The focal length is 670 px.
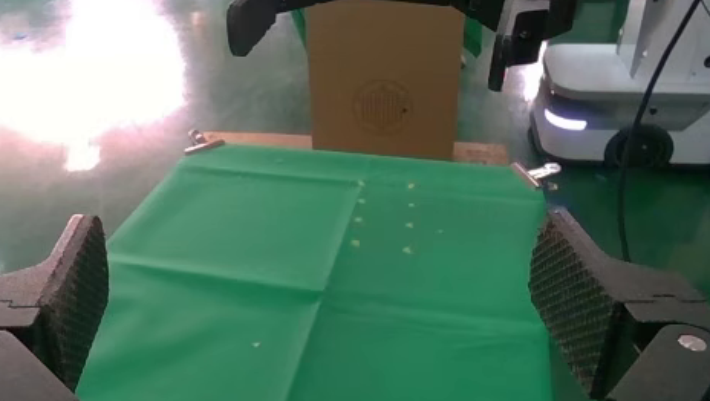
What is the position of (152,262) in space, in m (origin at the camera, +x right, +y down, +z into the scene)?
(-0.261, 0.079, 0.828)

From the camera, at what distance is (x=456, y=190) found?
39.16 inches

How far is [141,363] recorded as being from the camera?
2.261ft

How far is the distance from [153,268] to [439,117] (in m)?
1.012

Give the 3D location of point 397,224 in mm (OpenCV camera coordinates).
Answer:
(53, 32, 924)

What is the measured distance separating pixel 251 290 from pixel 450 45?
3.147 feet

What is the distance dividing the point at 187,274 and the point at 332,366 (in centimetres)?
22.7

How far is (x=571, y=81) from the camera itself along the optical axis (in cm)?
209.6

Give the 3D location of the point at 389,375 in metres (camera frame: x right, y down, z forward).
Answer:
(0.033, 0.182, 0.702)

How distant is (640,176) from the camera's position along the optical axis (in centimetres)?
212.2

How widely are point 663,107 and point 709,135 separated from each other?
0.160 meters

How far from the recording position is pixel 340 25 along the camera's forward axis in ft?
5.086

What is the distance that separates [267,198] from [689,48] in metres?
1.512

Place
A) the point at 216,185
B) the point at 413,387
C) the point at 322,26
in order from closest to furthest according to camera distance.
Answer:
the point at 413,387 → the point at 216,185 → the point at 322,26

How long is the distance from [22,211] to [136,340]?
154.5 cm

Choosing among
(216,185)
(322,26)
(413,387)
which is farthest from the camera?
(322,26)

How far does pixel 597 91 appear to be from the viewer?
81.39 inches

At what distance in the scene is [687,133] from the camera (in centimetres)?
207.1

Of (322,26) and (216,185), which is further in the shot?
(322,26)

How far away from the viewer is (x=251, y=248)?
0.863 meters

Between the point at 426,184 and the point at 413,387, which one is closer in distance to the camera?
the point at 413,387

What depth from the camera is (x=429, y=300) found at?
798 mm
